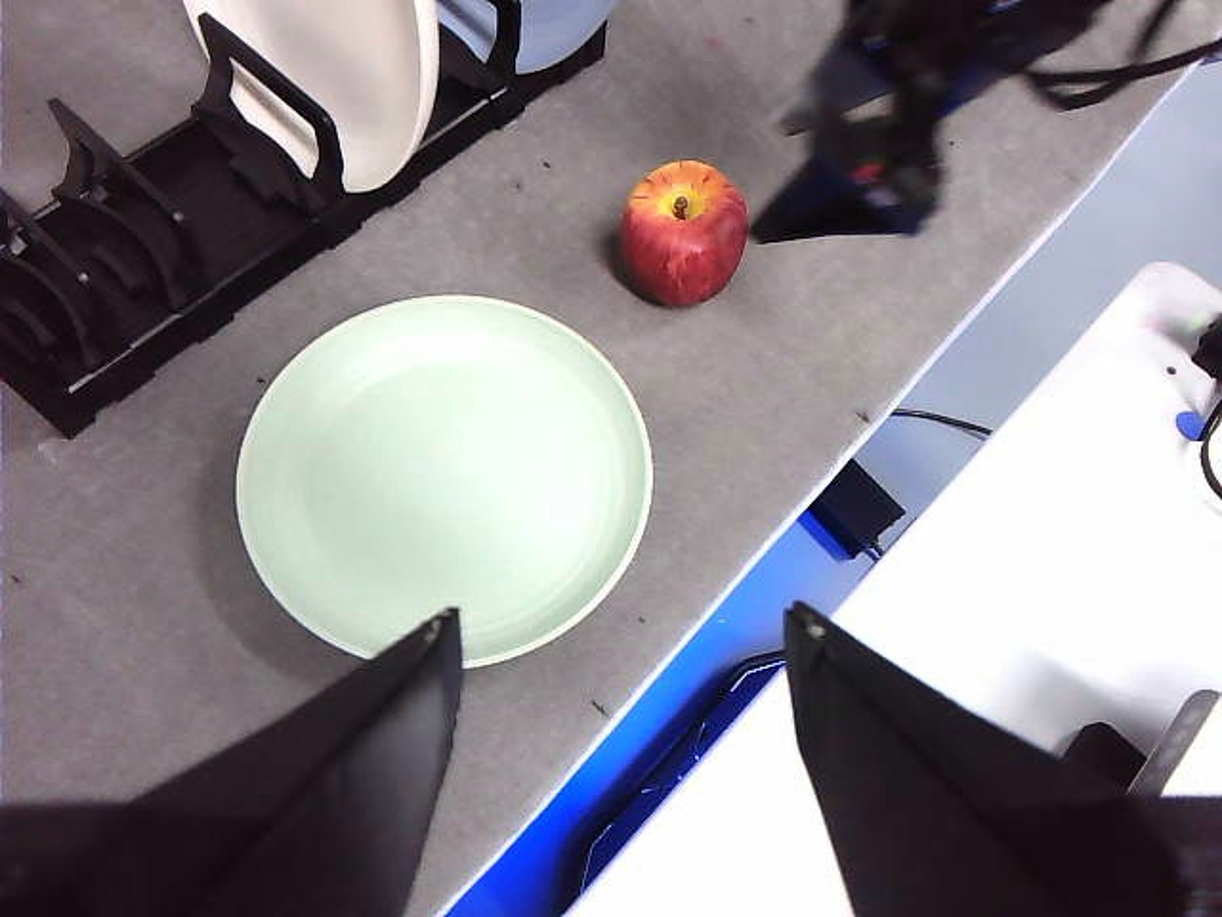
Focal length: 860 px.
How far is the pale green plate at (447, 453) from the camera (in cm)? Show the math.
Real size: about 20.0 cm
Edges: (238, 460), (649, 497)
Size in pixels = sqrt((649 - 238)^2 + (497 - 460)^2) = 413 px
Depth = focal length * real size / size in pixels = 860 * 20.0 / 413 = 41.6 cm
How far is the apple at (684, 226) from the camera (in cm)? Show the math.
Real size: about 7.6 cm
Edges: (684, 161), (684, 304)
Size in pixels = 304 - 161 = 143 px
Depth = focal length * real size / size in pixels = 860 * 7.6 / 143 = 45.7 cm
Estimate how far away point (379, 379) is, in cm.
46.1
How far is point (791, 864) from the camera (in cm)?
40.0
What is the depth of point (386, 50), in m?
0.439
